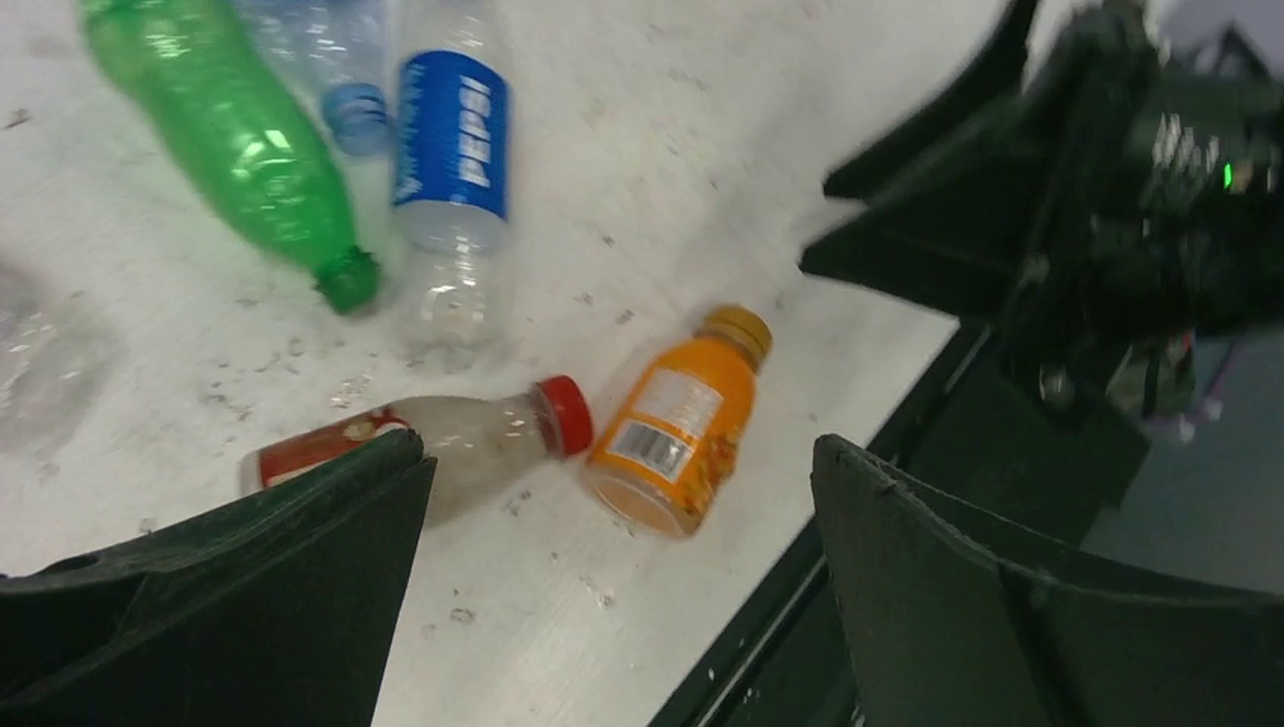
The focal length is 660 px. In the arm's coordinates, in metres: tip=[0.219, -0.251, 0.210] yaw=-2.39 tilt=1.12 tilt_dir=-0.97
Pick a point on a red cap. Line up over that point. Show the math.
Red cap: pixel (559, 386)
Spot straight below the gripper: (519, 480)
Error right in the picture ≈ 0.015 m
Error up in the picture ≈ 0.044 m
Picture right, in the arm's axes = (cos(yaw), sin(yaw)) = (cos(-2.39), sin(-2.39)) = (-0.731, -0.683)
Picture up, in the arm's axes = (-sin(yaw), cos(yaw)) = (0.683, -0.731)
Move = error right × picture right + error up × picture up = 0.015 × (-0.731, -0.683) + 0.044 × (0.683, -0.731) = (0.019, -0.042) m
Goal = tip + move = (0.219, -0.251) + (0.019, -0.042) = (0.238, -0.293) m
Distance to move = √(0.019² + (-0.042)²) = 0.046 m
Lined up already (within 0.02 m)? 0.046 ≥ 0.02, so no
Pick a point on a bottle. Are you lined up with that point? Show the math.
Bottle: pixel (171, 49)
Spot straight below the gripper: (519, 480)
Error right in the picture ≈ -0.156 m
Error up in the picture ≈ 0.169 m
Picture right, in the arm's axes = (cos(yaw), sin(yaw)) = (cos(-2.39), sin(-2.39)) = (-0.731, -0.683)
Picture up, in the arm's axes = (-sin(yaw), cos(yaw)) = (0.683, -0.731)
Move = error right × picture right + error up × picture up = -0.156 × (-0.731, -0.683) + 0.169 × (0.683, -0.731) = (0.229, -0.017) m
Goal = tip + move = (0.219, -0.251) + (0.229, -0.017) = (0.448, -0.268) m
Distance to move = √(0.229² + (-0.017)²) = 0.230 m
Lined up (within 0.02 m)? 0.230 ≥ 0.02, so no
